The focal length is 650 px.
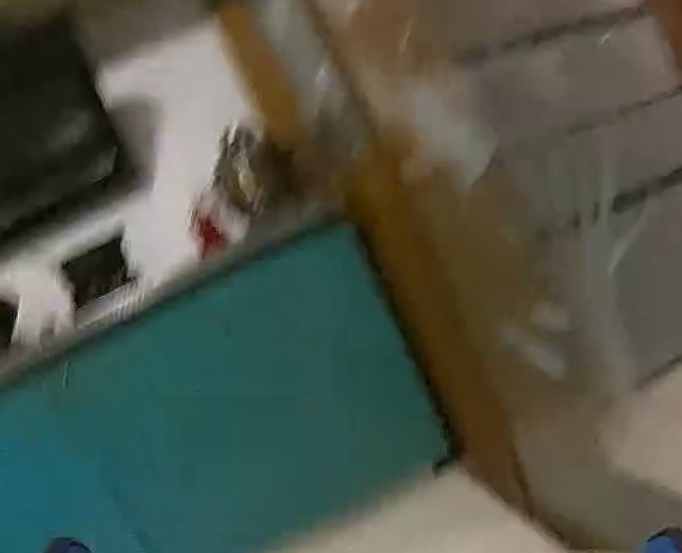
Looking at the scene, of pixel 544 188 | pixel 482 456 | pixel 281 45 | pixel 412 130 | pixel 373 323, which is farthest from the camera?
pixel 281 45

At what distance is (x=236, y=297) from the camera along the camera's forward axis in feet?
5.30

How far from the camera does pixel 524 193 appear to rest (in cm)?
79.4

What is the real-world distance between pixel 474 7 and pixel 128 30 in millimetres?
1750

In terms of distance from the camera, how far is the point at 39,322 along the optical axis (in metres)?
1.89

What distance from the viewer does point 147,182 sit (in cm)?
207.8

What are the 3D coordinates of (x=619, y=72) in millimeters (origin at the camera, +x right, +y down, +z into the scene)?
(241, -187, 518)

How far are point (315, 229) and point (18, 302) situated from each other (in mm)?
958

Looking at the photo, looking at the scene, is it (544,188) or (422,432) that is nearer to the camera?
(544,188)

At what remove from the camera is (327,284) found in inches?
65.29

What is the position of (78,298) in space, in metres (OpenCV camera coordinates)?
(-0.754, 0.049, 1.765)

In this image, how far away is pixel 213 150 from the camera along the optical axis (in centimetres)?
211.9

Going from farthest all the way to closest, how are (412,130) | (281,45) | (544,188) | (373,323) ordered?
(281,45) → (373,323) → (412,130) → (544,188)

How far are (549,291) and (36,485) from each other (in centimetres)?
137.1

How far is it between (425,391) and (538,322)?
2.713 ft

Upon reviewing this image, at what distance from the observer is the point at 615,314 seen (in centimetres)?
69.7

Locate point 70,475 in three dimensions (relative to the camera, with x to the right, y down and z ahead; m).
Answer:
(-0.710, 0.497, 1.525)

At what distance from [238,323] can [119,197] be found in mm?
753

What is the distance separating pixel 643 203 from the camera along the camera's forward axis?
0.57 metres

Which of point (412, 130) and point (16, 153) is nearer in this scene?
point (412, 130)

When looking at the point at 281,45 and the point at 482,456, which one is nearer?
the point at 482,456

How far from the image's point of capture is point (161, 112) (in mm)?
2101

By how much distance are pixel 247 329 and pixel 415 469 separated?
0.59 metres
